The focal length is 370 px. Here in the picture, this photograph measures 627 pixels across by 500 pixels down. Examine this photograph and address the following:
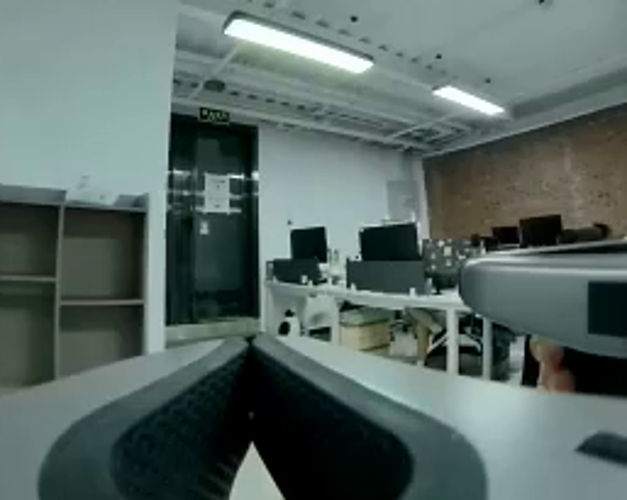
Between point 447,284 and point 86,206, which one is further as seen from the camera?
point 447,284

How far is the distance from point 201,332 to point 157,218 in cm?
299.4

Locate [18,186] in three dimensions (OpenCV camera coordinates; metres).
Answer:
(-0.879, -0.152, 0.880)

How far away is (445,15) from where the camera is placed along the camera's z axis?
99.76 inches

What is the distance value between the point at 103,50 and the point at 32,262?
0.77 meters

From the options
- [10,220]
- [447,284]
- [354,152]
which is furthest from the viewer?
[354,152]

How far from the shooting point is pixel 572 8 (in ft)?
7.91

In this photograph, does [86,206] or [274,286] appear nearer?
[86,206]

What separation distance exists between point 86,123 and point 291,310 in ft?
10.69

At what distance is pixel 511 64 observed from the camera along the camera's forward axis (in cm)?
337.7

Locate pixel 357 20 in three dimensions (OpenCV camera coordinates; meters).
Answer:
(0.407, -1.762, 2.544)

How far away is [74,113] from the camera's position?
38.13 inches

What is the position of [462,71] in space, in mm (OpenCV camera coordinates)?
(1629, -1780, 3532)

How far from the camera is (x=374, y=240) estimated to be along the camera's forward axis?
3.10 m

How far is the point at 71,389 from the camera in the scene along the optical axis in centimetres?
7.3

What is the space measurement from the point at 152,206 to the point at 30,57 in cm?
66.2

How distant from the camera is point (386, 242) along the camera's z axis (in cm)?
299.0

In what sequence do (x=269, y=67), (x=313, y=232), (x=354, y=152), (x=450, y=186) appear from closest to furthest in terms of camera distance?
(x=269, y=67), (x=313, y=232), (x=354, y=152), (x=450, y=186)

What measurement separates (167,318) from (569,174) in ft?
16.48

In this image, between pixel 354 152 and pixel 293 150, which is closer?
pixel 293 150

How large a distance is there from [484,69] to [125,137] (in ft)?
12.28

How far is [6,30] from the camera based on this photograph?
2.604 feet

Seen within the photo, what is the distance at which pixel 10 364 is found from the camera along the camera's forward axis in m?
0.89
